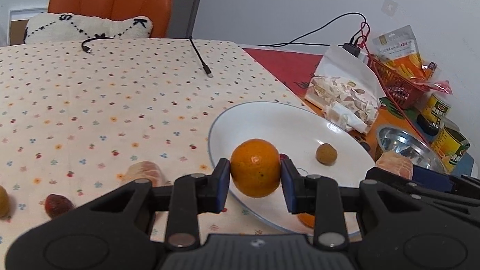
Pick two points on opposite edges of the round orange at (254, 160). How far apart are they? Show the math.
Real size ≈ 3.6 cm
Edge pixels: (253, 138), (257, 197)
Size in pixels = √((257 − 253)² + (197 − 138)²) = 59 px
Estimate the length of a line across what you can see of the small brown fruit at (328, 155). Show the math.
Real size ≈ 2.8 cm
Edge pixels: (316, 149), (336, 159)
Size in pixels = √((336 − 316)² + (159 − 149)²) = 22 px
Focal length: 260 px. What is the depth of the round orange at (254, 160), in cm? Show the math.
Depth = focal length × real size ÷ size in pixels = 260 × 3.6 ÷ 59 = 15.9 cm
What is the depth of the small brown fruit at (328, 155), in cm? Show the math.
Depth = focal length × real size ÷ size in pixels = 260 × 2.8 ÷ 22 = 33.1 cm
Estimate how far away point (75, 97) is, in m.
0.281
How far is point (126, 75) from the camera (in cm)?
36.6
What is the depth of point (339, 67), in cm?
44.8
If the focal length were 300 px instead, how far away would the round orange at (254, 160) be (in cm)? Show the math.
Depth = focal length × real size ÷ size in pixels = 300 × 3.6 ÷ 59 = 18.3 cm
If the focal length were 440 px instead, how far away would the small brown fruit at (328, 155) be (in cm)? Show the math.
Depth = focal length × real size ÷ size in pixels = 440 × 2.8 ÷ 22 = 56.0 cm
